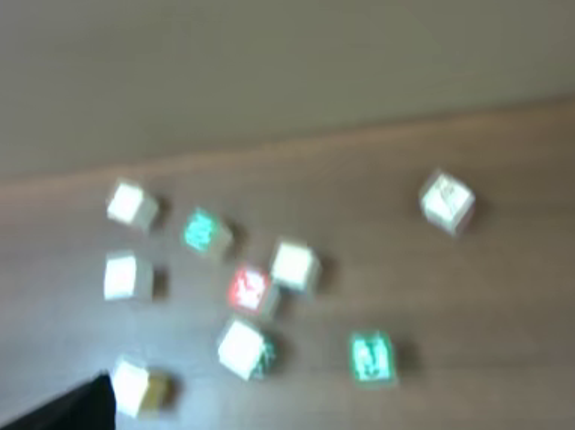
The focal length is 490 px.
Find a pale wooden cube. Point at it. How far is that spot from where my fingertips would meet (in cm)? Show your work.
Where the fingertips would meet: pixel (349, 406), depth ≈ 9.5 cm
Pale wooden cube: pixel (447, 199), depth ≈ 39.9 cm
Ahead = object depth - fingertip depth = 39.9 - 9.5 = 30.4 cm
Right of the fingertips ≈ 7.9 cm
Down from the fingertips ≈ -5.7 cm
Straight-line distance = √(ahead² + right² + down²) = √(30.4² + 7.9² + (-5.7)²) = 31.9 cm
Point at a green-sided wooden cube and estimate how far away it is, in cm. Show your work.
Position in the image: (371, 346)
Edges: (349, 358), (395, 358)
Apparent span = 395 - 349 = 46 px
Actual span ≈ 3.4 cm
Depth = focal length × actual span / apparent span = 490 × 3.4 / 46 = 36.2 cm
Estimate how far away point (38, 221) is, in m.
0.520
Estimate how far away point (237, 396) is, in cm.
40.3
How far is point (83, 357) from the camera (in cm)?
44.6
